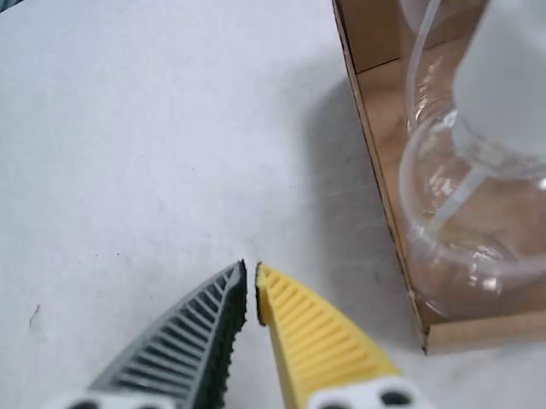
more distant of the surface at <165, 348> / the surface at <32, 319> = the surface at <32, 319>
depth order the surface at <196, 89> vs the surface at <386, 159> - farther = the surface at <196, 89>
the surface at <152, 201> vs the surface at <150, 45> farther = the surface at <150, 45>
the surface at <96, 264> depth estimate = 221 millimetres
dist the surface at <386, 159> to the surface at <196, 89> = 136 millimetres
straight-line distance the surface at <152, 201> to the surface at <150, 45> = 134 millimetres
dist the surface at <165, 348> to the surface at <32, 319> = 173 millimetres
